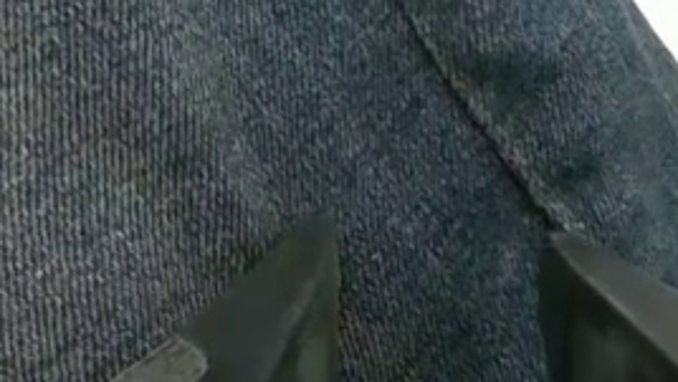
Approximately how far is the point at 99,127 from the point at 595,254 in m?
0.063

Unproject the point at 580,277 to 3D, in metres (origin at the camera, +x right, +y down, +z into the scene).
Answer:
(0.027, 0.009, 0.090)

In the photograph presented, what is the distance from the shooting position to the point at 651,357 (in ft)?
0.241

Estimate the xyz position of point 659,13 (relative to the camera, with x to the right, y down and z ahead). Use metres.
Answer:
(0.053, -0.030, 0.133)

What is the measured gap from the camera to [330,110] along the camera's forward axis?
114mm

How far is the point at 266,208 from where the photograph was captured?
110 mm

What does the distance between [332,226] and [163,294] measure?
0.076ft

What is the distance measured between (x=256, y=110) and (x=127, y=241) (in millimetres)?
24

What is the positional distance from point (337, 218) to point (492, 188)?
0.023m

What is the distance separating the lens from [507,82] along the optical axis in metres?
0.116

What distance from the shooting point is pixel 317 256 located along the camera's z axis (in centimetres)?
9.7

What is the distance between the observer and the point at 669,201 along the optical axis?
0.391ft

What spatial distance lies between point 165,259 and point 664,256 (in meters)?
0.069

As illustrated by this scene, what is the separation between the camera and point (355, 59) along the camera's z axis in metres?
0.116

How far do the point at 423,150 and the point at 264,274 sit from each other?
0.035 m

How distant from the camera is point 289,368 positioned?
7.4cm

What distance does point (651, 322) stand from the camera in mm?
77

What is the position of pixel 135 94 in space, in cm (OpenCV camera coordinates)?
(-2.6, -1.3, 10.6)
